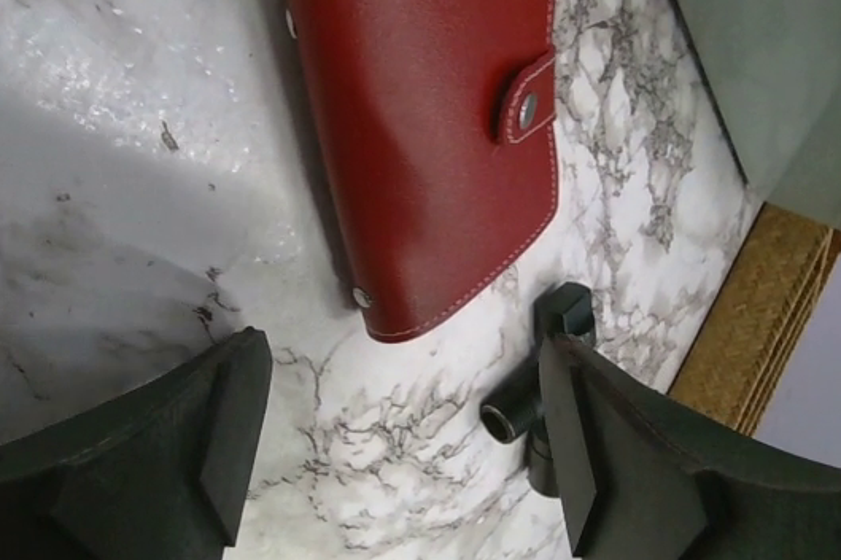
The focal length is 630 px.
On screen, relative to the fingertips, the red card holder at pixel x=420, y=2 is higher.
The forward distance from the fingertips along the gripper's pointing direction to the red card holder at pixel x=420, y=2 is 1.6 inches.
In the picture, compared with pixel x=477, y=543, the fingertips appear higher.
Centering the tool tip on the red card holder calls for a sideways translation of 0.2 inches right.
